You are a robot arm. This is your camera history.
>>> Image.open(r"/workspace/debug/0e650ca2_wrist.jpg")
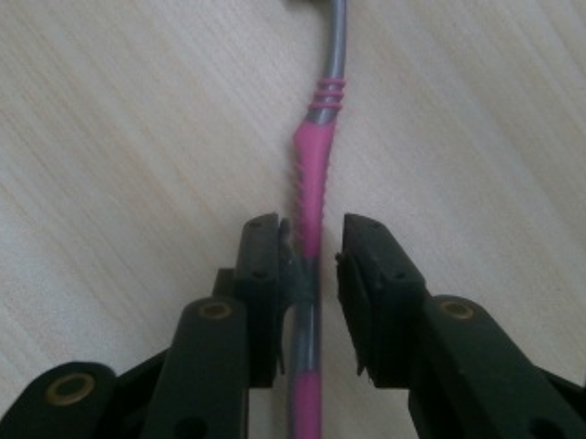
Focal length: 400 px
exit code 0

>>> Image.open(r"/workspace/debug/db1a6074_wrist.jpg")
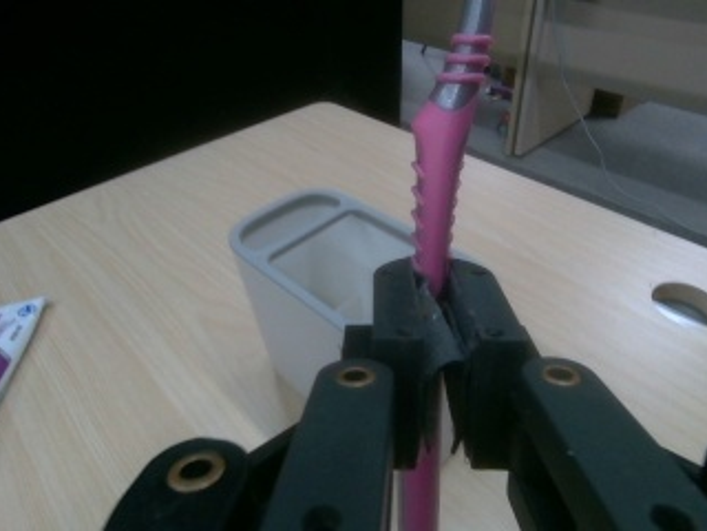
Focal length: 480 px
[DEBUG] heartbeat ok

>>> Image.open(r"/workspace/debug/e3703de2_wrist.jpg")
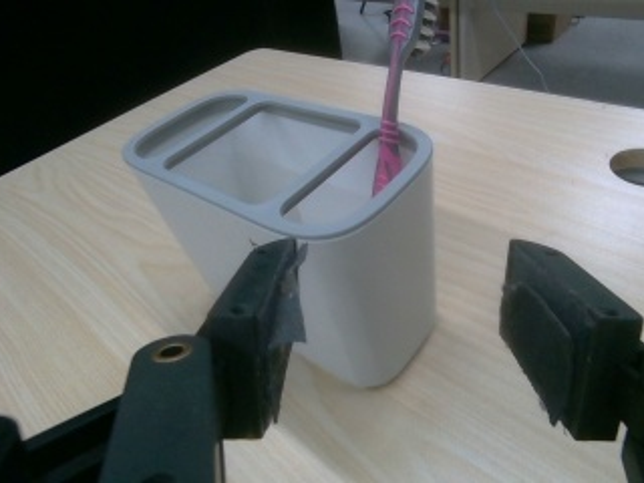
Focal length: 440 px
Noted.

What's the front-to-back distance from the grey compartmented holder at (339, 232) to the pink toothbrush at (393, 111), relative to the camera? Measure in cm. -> around 3.6 cm
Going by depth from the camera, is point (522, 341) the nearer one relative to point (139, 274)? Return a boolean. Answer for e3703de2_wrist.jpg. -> true
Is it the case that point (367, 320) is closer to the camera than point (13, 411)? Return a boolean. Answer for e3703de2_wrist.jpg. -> true
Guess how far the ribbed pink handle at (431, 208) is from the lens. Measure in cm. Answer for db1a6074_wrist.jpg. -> around 9.3 cm
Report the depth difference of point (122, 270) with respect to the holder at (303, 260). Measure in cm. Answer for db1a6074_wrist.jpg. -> around 15.5 cm
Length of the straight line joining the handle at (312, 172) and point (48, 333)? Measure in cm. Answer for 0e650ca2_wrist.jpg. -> around 9.3 cm
